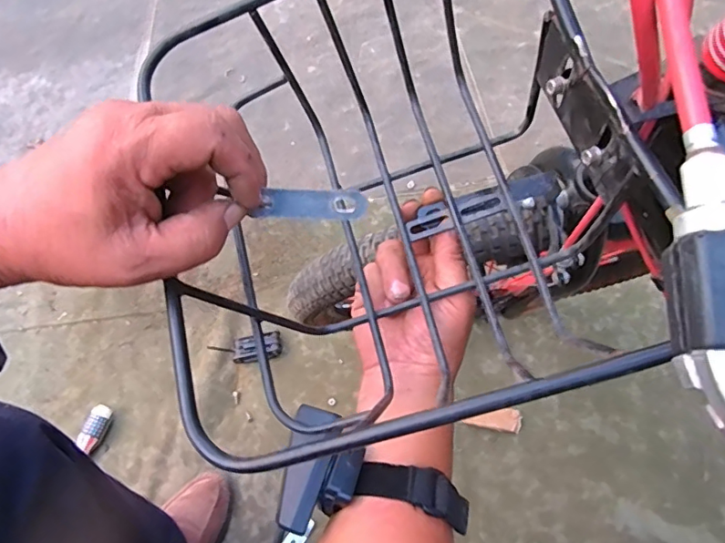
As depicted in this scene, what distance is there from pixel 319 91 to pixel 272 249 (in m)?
0.453

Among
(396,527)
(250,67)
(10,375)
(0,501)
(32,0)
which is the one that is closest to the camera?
(396,527)

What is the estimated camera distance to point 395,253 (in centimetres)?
38.4

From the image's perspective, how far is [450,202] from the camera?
36.2 cm

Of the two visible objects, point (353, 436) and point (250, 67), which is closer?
point (353, 436)

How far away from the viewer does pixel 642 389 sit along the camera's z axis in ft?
2.758

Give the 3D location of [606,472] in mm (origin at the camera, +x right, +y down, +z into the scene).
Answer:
(367, 302, 782)

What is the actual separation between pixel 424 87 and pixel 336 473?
3.708 feet

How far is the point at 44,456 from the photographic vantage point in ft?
1.471

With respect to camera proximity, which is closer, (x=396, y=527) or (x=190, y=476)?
(x=396, y=527)

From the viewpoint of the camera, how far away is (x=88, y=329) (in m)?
0.999

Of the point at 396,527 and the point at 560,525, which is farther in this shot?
the point at 560,525

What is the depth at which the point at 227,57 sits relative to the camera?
4.428ft

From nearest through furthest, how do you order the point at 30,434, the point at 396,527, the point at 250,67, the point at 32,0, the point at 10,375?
1. the point at 396,527
2. the point at 30,434
3. the point at 10,375
4. the point at 250,67
5. the point at 32,0

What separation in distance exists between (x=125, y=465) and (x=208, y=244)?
743mm

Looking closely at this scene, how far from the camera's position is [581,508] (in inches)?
29.86

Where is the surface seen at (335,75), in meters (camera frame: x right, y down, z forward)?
(-0.067, -0.485, 1.281)

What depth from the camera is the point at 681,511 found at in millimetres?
753

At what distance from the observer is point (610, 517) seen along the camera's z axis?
755mm

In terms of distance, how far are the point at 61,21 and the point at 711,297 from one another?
187.1 cm

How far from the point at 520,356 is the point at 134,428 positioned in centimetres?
66.5

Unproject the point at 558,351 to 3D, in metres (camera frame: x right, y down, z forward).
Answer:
(0.339, 0.138, 0.900)

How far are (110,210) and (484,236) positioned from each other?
0.319 metres
